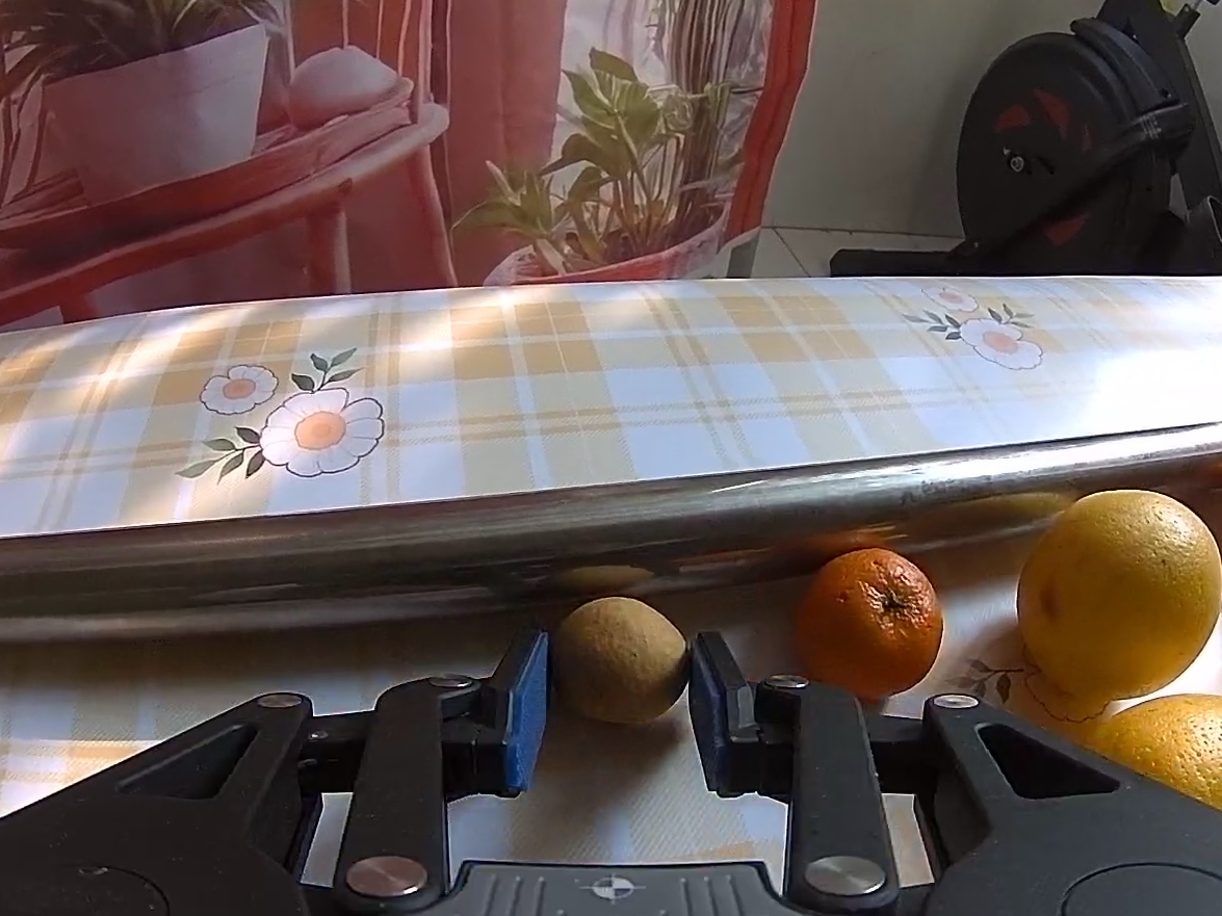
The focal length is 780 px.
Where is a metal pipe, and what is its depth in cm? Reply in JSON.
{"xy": [418, 559], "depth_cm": 16.3}
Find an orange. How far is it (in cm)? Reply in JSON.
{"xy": [868, 616], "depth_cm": 16.2}
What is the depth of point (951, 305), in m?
0.320
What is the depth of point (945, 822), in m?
0.077
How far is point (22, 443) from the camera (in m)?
0.205
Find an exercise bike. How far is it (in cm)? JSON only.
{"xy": [1088, 141], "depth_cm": 89.2}
